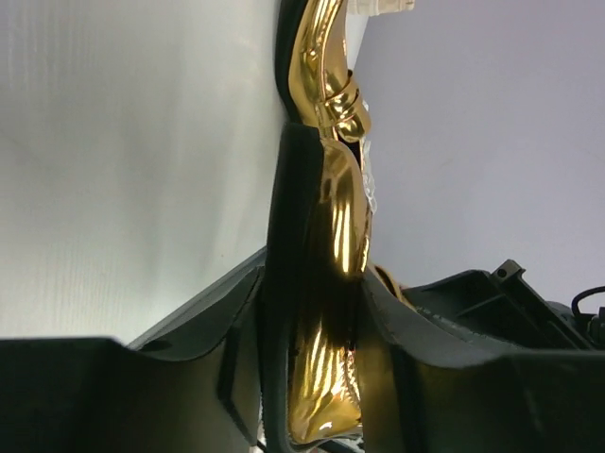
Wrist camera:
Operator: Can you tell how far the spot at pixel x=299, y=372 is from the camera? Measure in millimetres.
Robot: 123 mm
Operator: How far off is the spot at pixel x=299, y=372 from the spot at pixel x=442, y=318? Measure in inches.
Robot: 4.4 in
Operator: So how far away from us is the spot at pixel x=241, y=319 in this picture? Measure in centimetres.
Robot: 9.1 cm
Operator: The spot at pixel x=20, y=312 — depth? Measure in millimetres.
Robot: 198 mm
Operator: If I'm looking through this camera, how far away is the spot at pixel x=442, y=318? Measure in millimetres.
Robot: 203 mm
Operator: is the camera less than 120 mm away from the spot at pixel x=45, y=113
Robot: no
